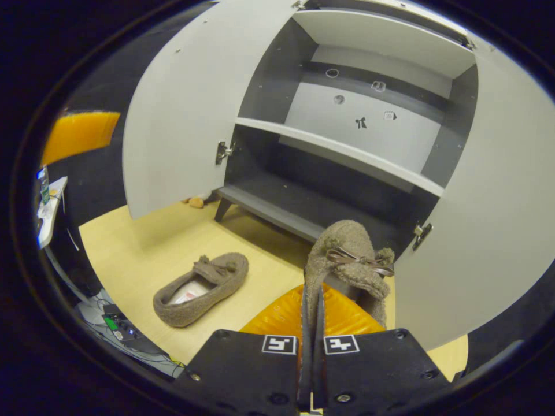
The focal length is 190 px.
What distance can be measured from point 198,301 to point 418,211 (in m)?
0.463

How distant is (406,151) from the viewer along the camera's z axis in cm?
44.3

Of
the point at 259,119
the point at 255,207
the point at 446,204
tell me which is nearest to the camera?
the point at 446,204

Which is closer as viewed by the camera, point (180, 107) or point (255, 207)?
point (180, 107)

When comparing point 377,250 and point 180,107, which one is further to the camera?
point 377,250

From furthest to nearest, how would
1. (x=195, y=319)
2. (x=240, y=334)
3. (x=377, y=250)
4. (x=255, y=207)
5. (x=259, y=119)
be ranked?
(x=259, y=119) > (x=255, y=207) > (x=377, y=250) > (x=195, y=319) > (x=240, y=334)

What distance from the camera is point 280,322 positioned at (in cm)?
8.5

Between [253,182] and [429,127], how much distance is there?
57.9 cm

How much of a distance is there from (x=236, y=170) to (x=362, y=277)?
45.2cm

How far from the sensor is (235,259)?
33.9cm

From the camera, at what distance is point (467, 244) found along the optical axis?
0.121m

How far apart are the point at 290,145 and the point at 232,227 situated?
358mm

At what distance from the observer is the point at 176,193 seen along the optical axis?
343 mm

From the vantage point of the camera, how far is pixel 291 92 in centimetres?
52.7

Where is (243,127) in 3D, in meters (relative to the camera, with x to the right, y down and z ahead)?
(-0.094, -0.231, 0.428)

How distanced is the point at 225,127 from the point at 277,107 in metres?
0.248

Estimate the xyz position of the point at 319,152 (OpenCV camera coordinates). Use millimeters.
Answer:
(129, -204, 559)

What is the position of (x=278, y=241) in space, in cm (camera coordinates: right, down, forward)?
(0.1, 10.1, 49.3)

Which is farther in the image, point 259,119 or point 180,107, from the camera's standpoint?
point 259,119

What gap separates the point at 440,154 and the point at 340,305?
0.478m

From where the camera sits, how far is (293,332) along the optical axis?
7.5 cm

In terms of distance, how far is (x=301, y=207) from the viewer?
44.6 centimetres

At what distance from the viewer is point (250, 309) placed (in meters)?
0.293
